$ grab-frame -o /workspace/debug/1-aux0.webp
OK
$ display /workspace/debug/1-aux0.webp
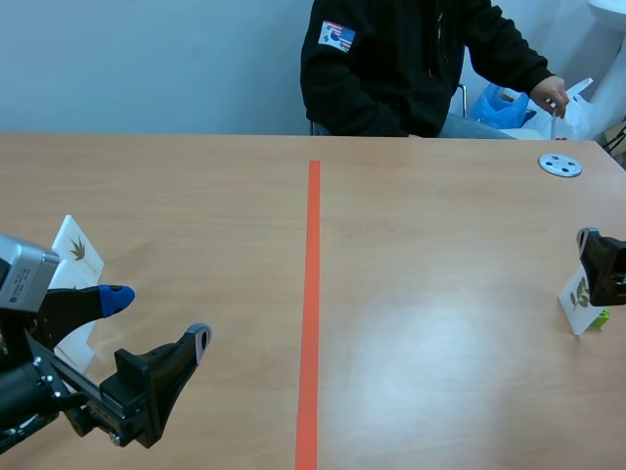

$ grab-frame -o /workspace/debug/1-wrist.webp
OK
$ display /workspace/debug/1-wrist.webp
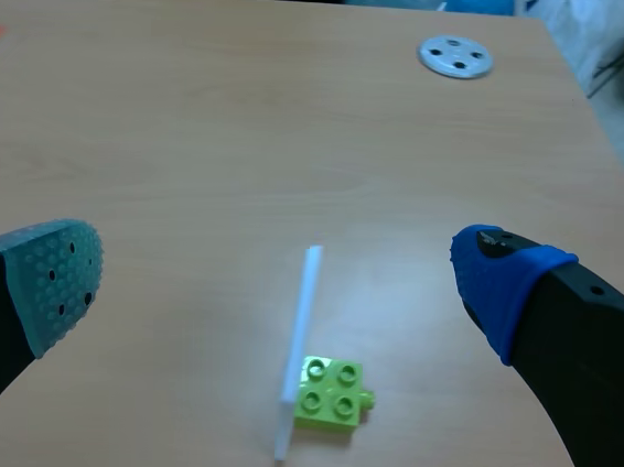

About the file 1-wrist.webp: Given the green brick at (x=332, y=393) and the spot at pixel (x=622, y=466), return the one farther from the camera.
I'd go with the green brick at (x=332, y=393).
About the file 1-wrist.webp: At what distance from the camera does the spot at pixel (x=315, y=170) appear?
It's roughly 34.7 cm from the lens.
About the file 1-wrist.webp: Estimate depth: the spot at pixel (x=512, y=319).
The depth is 9.0 cm.
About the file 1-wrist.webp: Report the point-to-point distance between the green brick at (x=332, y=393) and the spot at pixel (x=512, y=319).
Close to 15.7 cm.
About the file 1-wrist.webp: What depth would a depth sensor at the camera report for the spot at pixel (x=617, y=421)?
Somewhere near 6.7 cm.
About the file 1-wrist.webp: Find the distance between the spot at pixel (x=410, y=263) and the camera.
It's 29.9 cm away.
